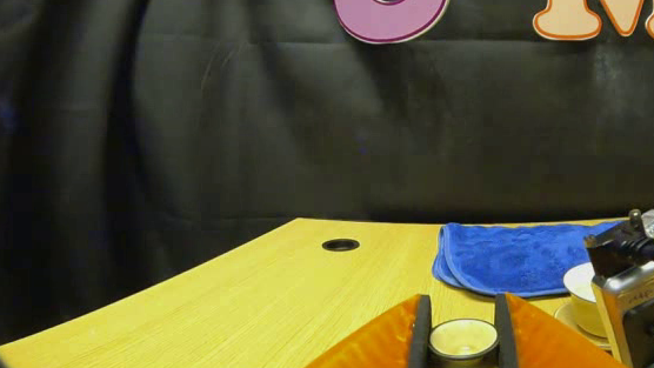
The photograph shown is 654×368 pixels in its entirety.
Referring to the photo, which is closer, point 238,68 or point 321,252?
point 321,252

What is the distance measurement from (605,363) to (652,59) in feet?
1.954

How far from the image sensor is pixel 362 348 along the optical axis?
0.116 m

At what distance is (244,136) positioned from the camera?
68.8cm

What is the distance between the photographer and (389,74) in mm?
588

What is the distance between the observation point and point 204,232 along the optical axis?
685mm

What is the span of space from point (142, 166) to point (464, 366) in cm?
66.2

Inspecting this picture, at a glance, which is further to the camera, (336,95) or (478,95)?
(336,95)

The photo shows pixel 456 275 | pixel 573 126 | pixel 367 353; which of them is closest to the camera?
pixel 367 353

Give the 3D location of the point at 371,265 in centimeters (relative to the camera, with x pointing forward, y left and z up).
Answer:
(45.8, -5.0, -11.4)

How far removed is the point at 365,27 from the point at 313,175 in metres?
0.307

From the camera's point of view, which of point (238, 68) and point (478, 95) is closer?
point (478, 95)

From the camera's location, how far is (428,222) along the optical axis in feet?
2.101

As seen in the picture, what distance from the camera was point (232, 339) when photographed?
0.958ft

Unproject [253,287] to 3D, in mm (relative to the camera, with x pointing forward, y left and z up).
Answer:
(405, 89, -129)

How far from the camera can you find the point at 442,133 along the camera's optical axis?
57.9 cm

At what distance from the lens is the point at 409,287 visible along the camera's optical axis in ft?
1.241

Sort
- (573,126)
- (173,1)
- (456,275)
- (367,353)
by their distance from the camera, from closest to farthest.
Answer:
(367,353)
(456,275)
(573,126)
(173,1)

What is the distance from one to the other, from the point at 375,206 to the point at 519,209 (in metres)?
0.250

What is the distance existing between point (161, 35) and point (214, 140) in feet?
0.790

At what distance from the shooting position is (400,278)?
0.407 meters

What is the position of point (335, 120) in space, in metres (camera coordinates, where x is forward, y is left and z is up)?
(0.647, -0.013, 0.123)

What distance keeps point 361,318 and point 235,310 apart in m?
0.122
